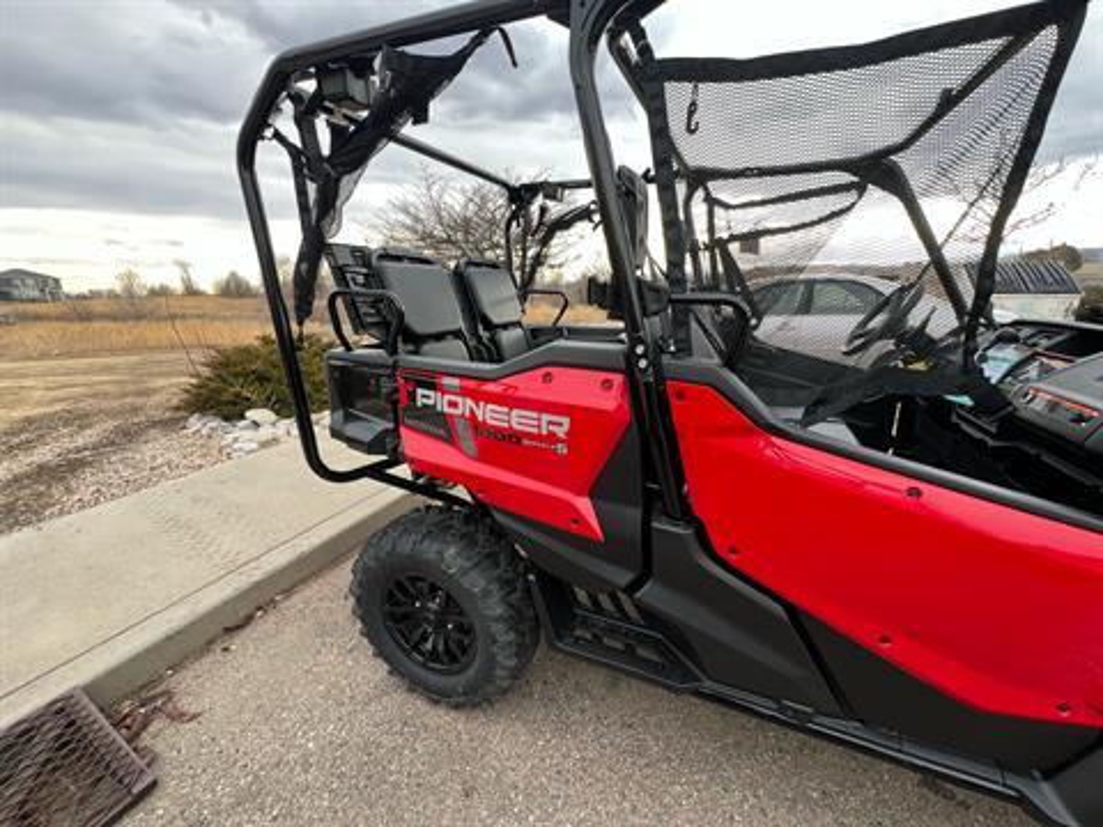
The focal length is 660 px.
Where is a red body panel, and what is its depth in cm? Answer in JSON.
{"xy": [525, 455], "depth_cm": 201.2}
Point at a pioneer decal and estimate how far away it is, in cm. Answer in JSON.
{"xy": [492, 414], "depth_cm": 203.7}
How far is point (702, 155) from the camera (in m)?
1.659
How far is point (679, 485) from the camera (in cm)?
181.0
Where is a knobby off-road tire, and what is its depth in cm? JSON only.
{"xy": [456, 598], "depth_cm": 225.9}
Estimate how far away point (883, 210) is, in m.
1.626
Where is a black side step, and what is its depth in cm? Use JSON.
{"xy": [610, 632], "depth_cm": 216.1}
